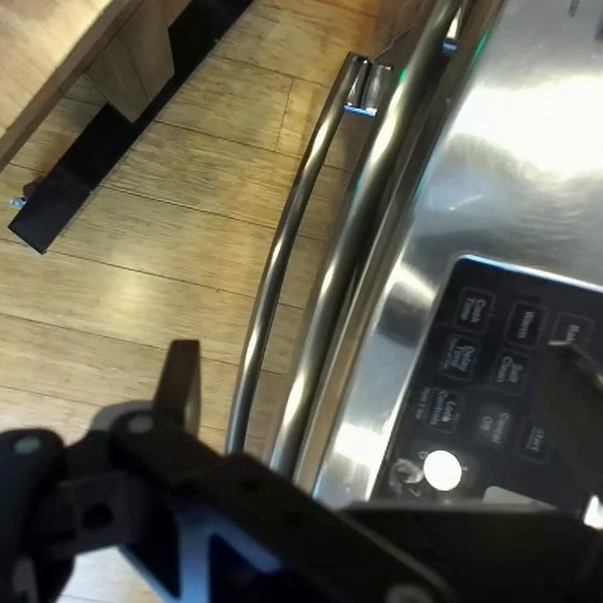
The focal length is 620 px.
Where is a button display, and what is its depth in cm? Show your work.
Pixel: (526, 315)
Edge pixels: (519, 345), (530, 304)
Size in pixels = sqrt((530 - 519)^2 + (345 - 304)^2) = 42 px
True size ≈ 1.9 cm
Depth = focal length * true size / size in pixels = 620 * 1.9 / 42 = 28.0 cm
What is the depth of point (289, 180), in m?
1.152
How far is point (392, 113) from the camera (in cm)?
39.9
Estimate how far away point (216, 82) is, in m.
1.104
